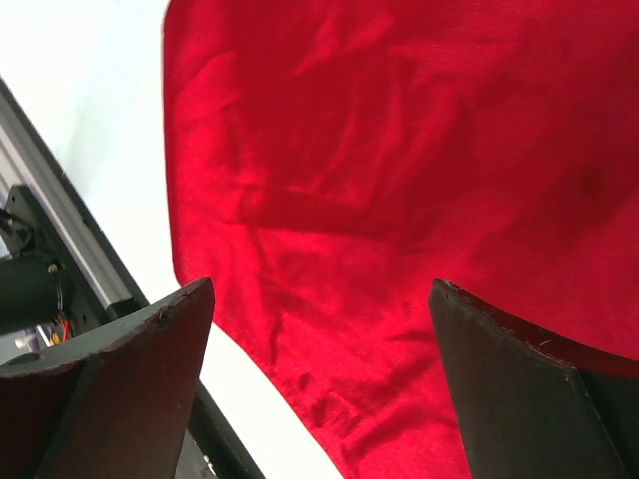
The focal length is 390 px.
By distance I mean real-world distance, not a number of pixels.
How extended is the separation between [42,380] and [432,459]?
0.184m

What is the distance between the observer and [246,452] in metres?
0.267

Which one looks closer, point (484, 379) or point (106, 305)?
point (484, 379)

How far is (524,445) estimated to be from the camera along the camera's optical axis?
80mm

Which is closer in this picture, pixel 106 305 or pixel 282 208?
pixel 282 208

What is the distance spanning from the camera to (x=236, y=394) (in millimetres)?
260

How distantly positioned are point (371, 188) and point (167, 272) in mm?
169

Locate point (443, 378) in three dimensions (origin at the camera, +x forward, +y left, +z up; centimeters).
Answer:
(18.2, -5.8, -6.5)

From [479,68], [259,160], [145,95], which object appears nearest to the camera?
[479,68]

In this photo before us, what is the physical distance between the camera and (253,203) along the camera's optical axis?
0.746 feet

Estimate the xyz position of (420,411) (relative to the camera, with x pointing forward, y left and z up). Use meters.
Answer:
(0.190, -0.050, -0.085)

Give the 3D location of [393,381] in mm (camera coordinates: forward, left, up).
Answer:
(196, -37, -72)

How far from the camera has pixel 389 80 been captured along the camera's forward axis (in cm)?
17.8

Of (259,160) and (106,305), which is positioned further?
(106,305)

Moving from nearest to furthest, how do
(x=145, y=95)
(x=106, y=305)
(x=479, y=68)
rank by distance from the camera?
(x=479, y=68), (x=145, y=95), (x=106, y=305)

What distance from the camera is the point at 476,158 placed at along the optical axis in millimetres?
163

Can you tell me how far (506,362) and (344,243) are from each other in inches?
4.73

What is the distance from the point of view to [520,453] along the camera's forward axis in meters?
0.081

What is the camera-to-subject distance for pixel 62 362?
0.235ft

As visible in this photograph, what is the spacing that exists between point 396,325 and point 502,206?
0.244ft

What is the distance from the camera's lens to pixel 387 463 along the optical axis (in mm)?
203

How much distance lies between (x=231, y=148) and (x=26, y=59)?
250 mm

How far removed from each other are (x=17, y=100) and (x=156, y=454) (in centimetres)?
39.5
